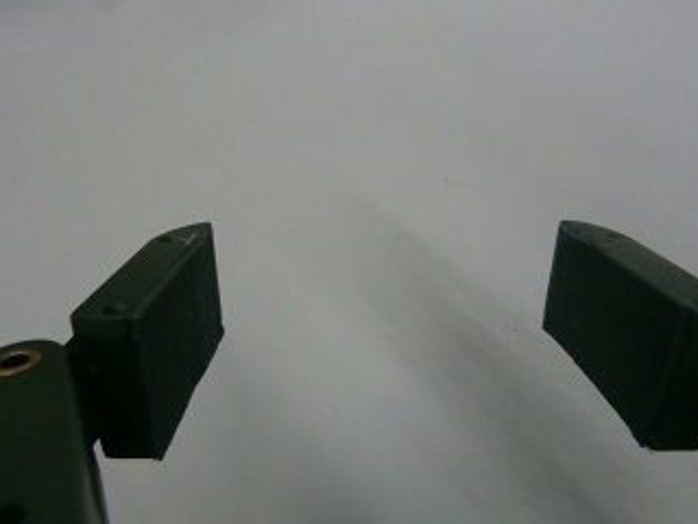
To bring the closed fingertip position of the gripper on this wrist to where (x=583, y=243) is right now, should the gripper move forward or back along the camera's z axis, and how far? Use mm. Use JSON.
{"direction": "back", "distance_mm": 22}

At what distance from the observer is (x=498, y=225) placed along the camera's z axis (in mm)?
157

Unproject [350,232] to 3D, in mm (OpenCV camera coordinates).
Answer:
(0, -11, 170)

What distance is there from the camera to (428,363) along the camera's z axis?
14.4 cm

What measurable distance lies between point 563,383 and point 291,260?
0.316 feet

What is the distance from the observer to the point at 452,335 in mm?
146

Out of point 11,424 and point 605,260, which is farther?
point 605,260

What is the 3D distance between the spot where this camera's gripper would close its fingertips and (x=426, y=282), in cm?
4.6

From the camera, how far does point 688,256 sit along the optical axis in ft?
0.454

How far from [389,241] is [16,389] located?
0.394ft

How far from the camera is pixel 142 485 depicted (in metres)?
0.150

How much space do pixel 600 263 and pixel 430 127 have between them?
4.32 inches

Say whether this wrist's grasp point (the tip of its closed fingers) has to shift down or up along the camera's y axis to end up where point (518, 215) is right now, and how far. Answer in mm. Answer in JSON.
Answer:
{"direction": "up", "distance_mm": 22}

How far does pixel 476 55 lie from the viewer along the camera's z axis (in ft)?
0.625

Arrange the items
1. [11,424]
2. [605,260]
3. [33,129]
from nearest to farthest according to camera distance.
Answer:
[11,424]
[605,260]
[33,129]

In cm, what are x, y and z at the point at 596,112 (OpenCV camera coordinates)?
(8.7, -5.3, 16.6)

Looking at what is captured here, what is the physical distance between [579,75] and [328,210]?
0.106 m

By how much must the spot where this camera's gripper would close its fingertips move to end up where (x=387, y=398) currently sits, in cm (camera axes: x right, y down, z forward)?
(0.2, 3.5, 3.0)

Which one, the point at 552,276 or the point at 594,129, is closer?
the point at 552,276

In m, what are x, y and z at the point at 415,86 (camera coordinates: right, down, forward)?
(0.027, -0.071, 0.191)

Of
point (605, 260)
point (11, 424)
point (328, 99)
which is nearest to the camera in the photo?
point (11, 424)

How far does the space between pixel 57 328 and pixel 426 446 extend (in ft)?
0.483

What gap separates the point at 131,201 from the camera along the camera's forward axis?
203mm

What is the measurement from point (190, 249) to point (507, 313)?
0.318ft

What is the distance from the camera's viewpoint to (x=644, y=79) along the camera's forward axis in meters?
0.167

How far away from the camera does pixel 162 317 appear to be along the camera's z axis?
7.8 cm

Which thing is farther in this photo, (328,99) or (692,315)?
(328,99)
